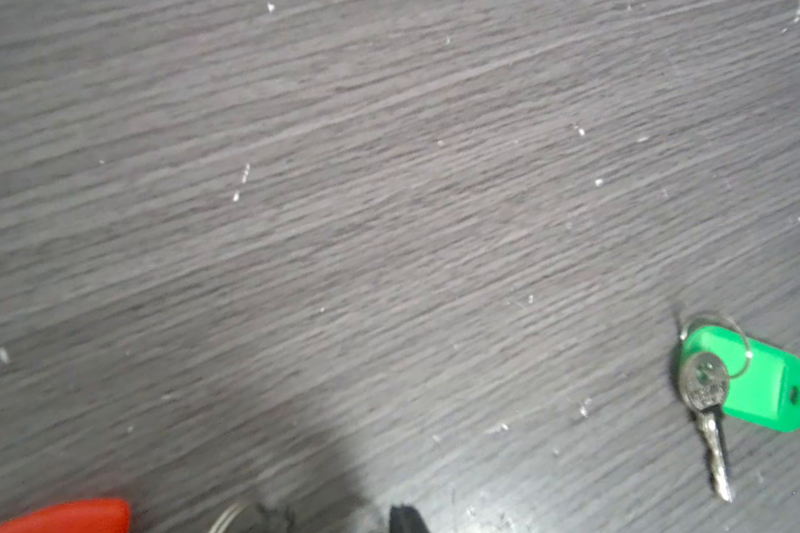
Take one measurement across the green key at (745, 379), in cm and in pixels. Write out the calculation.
True span ≈ 2.3 cm
Edge pixels: (732, 416), (760, 342)
Span in the image = √((760 - 732)² + (416 - 342)²) = 79 px
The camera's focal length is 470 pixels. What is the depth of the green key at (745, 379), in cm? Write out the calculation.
Distance = focal length · true span / span in the image = 470 · 2.3 / 79 = 13.7 cm
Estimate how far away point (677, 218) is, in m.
0.141
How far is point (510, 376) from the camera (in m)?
0.122
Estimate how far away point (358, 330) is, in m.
0.113
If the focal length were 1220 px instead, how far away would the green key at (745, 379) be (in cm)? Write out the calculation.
Distance = focal length · true span / span in the image = 1220 · 2.3 / 79 = 35.5 cm
